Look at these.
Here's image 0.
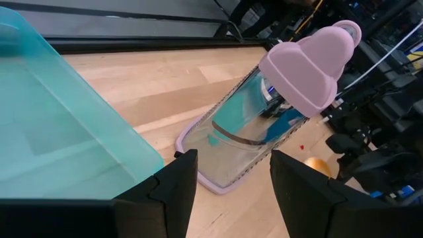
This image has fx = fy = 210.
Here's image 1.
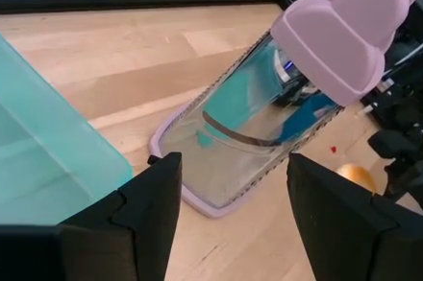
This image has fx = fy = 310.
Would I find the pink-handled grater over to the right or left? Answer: Right
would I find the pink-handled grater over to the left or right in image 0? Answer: Right
